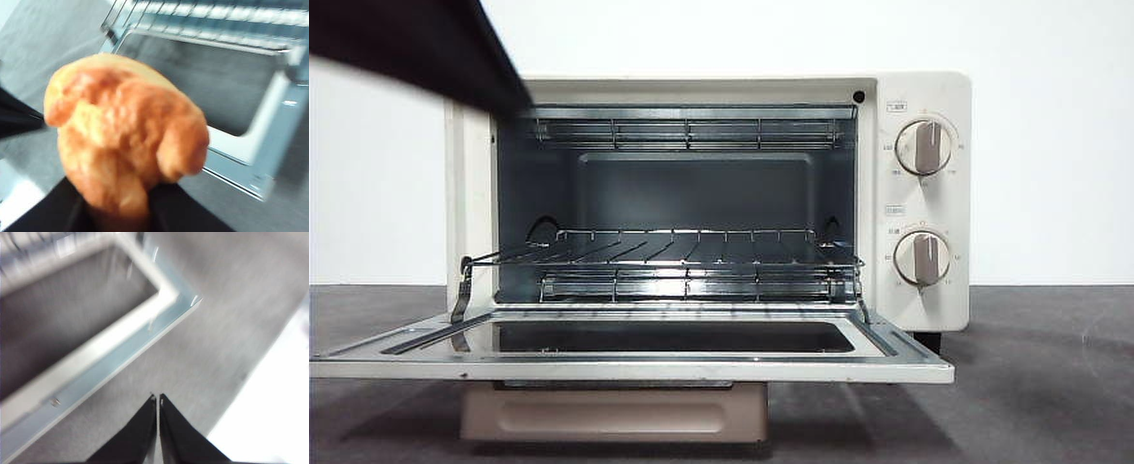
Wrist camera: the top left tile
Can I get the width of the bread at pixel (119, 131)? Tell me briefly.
Somewhere near 4.3 centimeters.

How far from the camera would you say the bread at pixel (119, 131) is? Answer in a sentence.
That's 8.3 centimeters.

